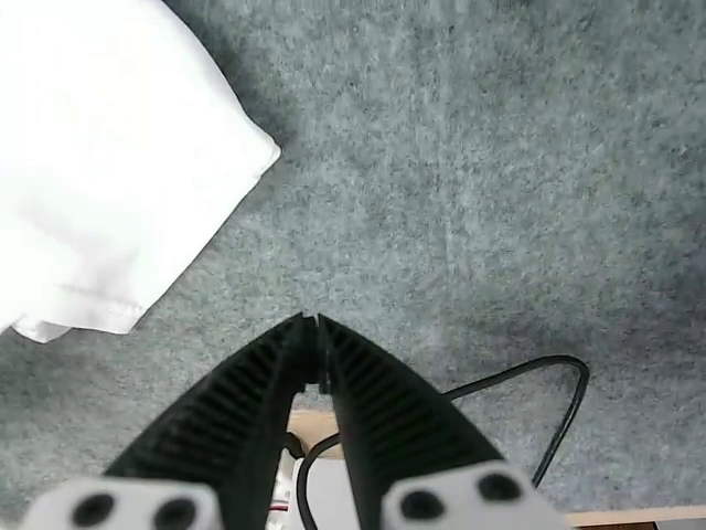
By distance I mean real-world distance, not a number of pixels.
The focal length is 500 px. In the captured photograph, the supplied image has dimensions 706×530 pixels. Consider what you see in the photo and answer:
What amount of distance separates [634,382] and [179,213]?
20.8 cm

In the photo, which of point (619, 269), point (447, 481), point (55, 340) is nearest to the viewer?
point (447, 481)

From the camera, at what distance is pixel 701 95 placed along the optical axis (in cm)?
16.8

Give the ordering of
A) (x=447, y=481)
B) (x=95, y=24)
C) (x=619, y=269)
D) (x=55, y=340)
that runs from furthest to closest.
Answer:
(x=55, y=340), (x=619, y=269), (x=95, y=24), (x=447, y=481)

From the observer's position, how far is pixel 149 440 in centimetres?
8.9

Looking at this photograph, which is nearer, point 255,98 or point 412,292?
point 255,98

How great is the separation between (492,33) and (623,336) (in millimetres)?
135

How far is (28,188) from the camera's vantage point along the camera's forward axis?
0.196 m

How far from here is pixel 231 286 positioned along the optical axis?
0.702 ft

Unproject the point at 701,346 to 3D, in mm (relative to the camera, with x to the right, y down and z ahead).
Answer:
(150, 37, 212)

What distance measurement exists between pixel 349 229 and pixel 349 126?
0.040 m

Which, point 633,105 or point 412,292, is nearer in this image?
point 633,105

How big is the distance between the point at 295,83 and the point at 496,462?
0.453 feet

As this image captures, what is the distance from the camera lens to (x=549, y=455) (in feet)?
0.795

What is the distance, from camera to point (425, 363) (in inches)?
8.86

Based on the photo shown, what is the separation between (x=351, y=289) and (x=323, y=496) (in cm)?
11.4

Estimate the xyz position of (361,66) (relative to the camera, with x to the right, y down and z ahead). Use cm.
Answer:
(0.5, -6.5, 17.0)

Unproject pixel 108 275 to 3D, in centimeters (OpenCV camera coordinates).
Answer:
(-10.1, 0.7, 21.3)

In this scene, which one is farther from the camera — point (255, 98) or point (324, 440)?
point (324, 440)

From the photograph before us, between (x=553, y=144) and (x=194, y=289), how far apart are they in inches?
6.05

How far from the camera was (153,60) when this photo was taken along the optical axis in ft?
0.555

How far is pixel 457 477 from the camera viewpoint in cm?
7.8

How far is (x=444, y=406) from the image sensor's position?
0.319ft
